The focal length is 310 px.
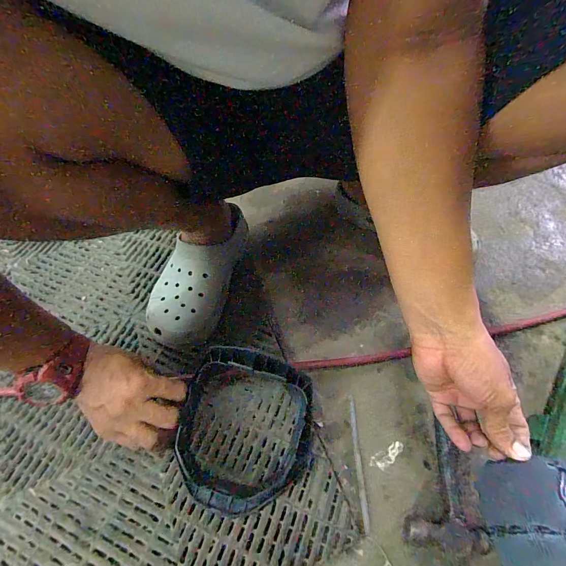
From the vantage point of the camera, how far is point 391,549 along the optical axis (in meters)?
0.361

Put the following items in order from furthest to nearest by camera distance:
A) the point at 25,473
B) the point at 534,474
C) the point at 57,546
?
1. the point at 25,473
2. the point at 57,546
3. the point at 534,474

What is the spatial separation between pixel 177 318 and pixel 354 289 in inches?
11.93

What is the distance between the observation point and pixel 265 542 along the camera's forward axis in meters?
0.358

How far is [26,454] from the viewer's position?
0.419 metres

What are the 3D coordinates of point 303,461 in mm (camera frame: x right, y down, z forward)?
(26, 228, 400)

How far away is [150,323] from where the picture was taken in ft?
1.553

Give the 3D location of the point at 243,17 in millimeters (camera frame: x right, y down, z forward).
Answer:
(-24, -160, 190)

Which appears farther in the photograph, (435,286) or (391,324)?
(391,324)

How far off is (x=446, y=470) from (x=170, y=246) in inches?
22.13

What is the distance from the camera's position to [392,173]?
0.259 metres

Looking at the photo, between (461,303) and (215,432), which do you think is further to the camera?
(215,432)

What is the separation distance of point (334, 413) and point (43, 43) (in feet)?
1.601

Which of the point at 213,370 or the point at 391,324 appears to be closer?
the point at 213,370

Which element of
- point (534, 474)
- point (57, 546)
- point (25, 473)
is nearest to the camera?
point (534, 474)

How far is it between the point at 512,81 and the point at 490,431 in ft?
0.960

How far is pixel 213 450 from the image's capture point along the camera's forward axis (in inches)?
16.23

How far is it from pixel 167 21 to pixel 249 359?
0.397 metres

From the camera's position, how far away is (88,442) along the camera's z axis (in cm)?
42.3

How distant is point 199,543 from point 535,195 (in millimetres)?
846

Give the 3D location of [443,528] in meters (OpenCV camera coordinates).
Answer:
(0.184, 0.281, 0.359)

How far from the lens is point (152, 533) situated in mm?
369

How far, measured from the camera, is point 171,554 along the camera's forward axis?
0.358m
